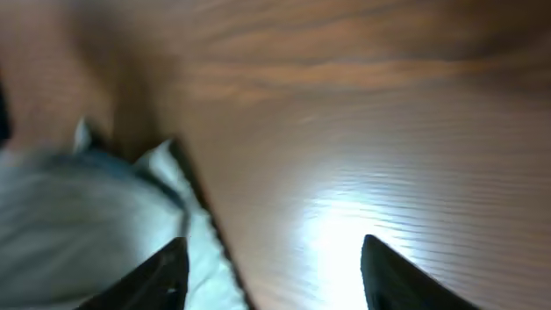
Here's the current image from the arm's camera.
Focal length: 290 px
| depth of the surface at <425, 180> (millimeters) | 177 |
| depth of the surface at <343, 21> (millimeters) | 186 |
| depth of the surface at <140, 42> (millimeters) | 286 |
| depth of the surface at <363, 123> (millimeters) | 190 |
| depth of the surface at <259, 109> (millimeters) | 229 |
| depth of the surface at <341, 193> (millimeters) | 205 |
